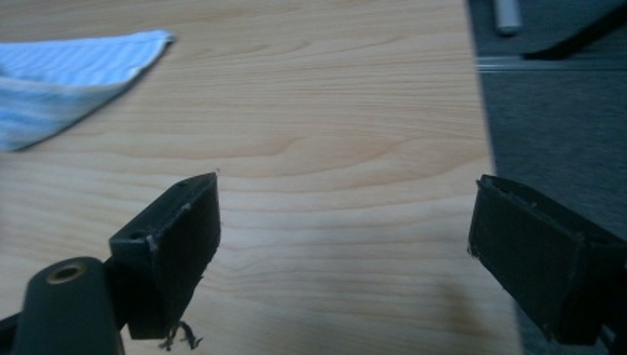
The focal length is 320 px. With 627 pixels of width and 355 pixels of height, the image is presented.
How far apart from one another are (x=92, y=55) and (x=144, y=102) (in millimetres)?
116

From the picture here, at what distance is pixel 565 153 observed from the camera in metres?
0.853

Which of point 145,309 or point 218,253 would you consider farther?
point 218,253

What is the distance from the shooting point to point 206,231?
0.273 feet

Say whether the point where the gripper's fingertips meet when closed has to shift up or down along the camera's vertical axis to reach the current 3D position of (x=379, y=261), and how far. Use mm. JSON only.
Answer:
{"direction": "down", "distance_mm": 25}

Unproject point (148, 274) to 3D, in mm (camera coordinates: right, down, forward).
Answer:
(-32, 19, 63)

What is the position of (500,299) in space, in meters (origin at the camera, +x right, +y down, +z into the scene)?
(0.063, 0.041, 0.107)

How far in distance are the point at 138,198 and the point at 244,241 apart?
6.8cm

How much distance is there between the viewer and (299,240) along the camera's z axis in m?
0.134

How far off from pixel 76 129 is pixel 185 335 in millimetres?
176

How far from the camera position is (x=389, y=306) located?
0.367 ft

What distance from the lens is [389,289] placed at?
4.55 inches

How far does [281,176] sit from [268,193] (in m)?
0.011

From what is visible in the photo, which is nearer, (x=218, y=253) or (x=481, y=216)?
(x=481, y=216)

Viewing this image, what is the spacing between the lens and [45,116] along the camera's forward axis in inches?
8.75

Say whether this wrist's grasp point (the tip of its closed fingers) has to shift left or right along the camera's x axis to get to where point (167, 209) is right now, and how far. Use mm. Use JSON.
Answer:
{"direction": "left", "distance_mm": 41}

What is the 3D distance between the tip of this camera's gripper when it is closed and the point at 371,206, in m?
0.031

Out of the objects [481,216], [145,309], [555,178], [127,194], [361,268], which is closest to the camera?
[145,309]

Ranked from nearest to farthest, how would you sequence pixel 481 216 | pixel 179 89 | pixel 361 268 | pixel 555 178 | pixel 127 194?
1. pixel 481 216
2. pixel 361 268
3. pixel 127 194
4. pixel 179 89
5. pixel 555 178

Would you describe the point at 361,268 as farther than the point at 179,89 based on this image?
No

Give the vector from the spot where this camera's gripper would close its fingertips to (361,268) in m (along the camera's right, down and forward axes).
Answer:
(0.010, 0.028, 0.009)

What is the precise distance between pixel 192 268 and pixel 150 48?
259 mm

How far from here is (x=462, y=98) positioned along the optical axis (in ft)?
0.559

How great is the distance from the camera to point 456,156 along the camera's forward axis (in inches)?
5.79

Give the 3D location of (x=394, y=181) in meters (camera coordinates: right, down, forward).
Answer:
(0.036, 0.002, 0.144)

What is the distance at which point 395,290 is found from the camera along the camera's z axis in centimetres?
11.5

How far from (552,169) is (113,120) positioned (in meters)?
0.977
